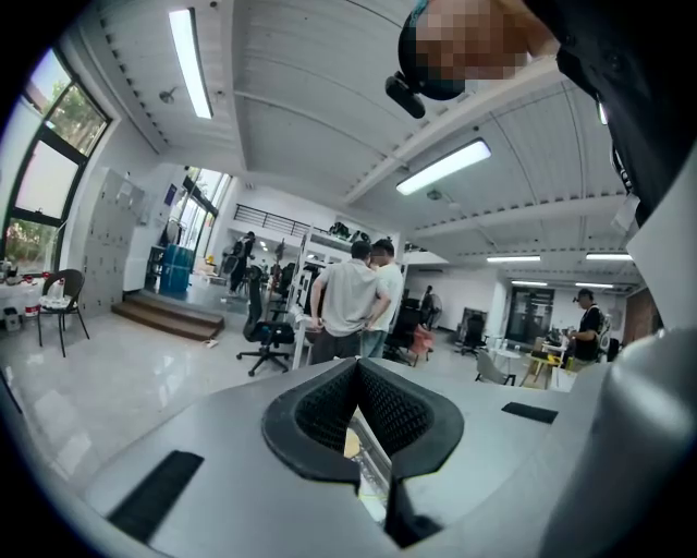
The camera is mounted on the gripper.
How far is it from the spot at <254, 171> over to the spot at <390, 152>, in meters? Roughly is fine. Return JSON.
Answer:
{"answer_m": 2.2}
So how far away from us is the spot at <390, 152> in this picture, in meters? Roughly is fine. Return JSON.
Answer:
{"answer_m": 1.7}
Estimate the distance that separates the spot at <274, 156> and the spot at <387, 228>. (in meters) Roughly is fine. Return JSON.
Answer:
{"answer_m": 2.5}
